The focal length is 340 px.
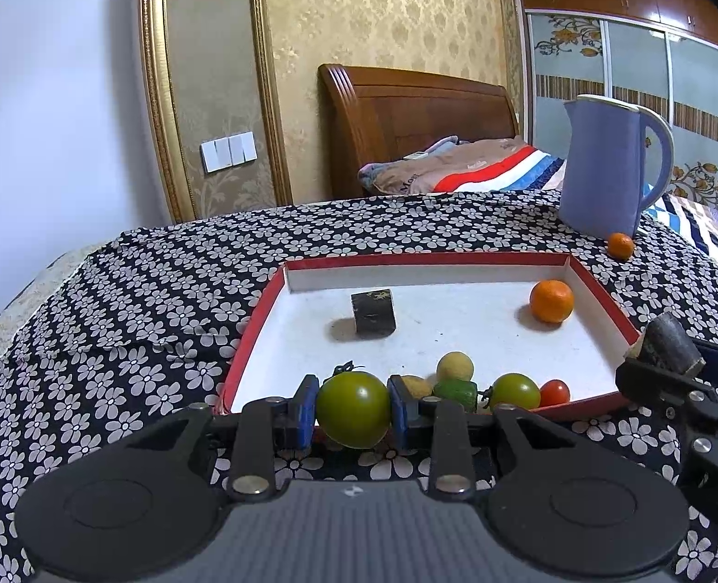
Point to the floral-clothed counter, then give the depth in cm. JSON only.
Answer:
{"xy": [126, 317], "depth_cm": 35.5}

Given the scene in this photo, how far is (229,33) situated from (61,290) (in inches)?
33.35

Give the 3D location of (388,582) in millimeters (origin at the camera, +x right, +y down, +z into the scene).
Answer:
(4, 41, 36)

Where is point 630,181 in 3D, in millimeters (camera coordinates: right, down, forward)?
(438, -181, 407)

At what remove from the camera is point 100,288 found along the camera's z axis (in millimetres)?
433

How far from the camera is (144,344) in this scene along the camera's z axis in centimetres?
29.9

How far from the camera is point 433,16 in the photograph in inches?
56.20

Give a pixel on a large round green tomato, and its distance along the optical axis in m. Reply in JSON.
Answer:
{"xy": [354, 409], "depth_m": 0.129}

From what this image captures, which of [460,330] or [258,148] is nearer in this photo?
[460,330]

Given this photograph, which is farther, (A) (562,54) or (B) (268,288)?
(A) (562,54)

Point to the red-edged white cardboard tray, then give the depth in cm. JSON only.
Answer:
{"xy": [448, 259], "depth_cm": 34.4}

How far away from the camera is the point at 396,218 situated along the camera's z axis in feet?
1.760

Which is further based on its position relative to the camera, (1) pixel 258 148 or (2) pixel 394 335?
(1) pixel 258 148

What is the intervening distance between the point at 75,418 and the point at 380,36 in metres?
1.653

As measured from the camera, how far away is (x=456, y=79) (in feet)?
5.414

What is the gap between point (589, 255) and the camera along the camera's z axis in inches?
16.12

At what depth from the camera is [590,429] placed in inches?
7.53

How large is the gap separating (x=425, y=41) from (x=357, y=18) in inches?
20.18

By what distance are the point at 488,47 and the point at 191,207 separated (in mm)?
2344

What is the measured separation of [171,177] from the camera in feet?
2.635
